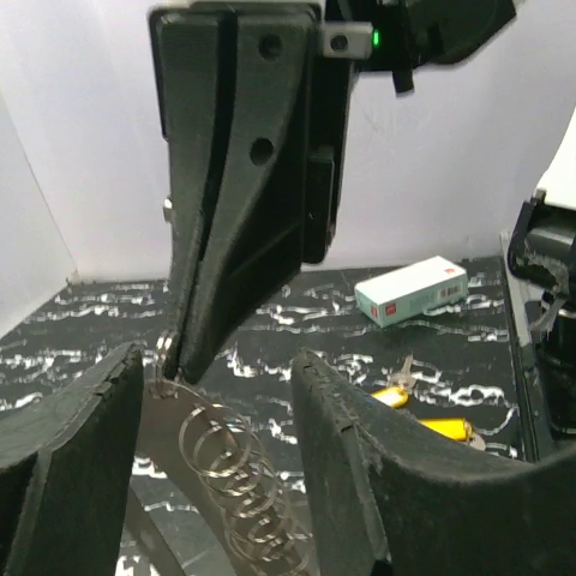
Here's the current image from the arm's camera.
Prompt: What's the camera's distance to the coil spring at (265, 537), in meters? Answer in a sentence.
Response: Measured from the camera, the coil spring at (265, 537) is 0.168 m away.

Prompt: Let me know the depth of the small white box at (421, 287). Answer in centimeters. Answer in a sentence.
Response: The estimated depth of the small white box at (421, 287) from the camera is 57.7 cm.

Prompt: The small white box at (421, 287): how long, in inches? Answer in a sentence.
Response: The physical length of the small white box at (421, 287) comes to roughly 4.9 in.

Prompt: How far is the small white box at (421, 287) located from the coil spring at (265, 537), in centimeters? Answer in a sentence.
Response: The coil spring at (265, 537) lies at a distance from the small white box at (421, 287) of about 46.7 cm.

